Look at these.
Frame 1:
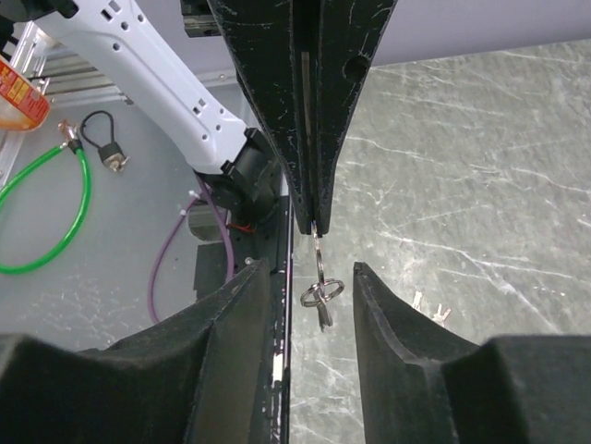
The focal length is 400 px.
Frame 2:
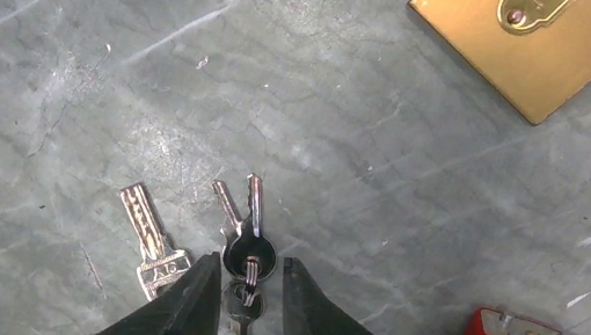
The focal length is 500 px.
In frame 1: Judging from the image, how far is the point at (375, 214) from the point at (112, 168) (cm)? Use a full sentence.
Going straight from the point at (375, 214) to the point at (112, 168) covers 43 cm.

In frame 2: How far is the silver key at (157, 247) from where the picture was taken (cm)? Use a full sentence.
In camera coordinates, the silver key at (157, 247) has a depth of 16 cm.

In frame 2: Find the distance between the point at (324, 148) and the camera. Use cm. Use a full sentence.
Relative to the camera, the point at (324, 148) sits at a depth of 15 cm.

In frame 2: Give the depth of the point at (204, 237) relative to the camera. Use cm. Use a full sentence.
The range from the camera to the point at (204, 237) is 16 cm.

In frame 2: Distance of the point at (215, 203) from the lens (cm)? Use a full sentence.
The scene depth at the point at (215, 203) is 16 cm.

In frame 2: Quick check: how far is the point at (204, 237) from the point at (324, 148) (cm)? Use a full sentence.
Between the point at (204, 237) and the point at (324, 148), the distance is 5 cm.

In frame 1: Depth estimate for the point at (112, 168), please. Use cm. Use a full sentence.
The distance from the camera to the point at (112, 168) is 67 cm.

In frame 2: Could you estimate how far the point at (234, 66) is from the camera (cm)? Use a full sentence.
Relative to the camera, the point at (234, 66) sits at a depth of 15 cm.

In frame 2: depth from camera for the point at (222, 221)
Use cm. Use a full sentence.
The z-distance from the camera to the point at (222, 221) is 16 cm.

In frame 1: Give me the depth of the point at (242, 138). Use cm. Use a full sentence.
The point at (242, 138) lies at roughly 45 cm from the camera.

